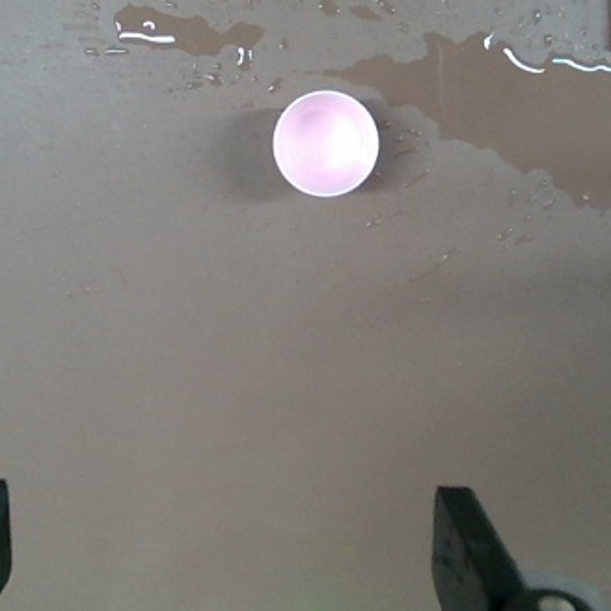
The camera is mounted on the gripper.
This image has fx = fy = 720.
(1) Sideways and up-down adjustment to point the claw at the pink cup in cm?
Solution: right: 5.4, up: 11.9
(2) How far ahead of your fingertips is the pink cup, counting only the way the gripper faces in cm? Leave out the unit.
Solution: 40.4
